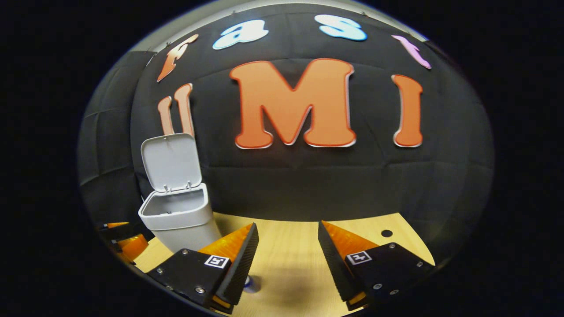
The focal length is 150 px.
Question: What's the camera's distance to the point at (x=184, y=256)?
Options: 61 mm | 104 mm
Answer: 61 mm

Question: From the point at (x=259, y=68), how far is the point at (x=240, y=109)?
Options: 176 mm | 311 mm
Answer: 176 mm

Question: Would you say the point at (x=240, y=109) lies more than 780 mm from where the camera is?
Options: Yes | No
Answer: No

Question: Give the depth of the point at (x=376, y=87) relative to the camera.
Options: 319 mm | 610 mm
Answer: 319 mm

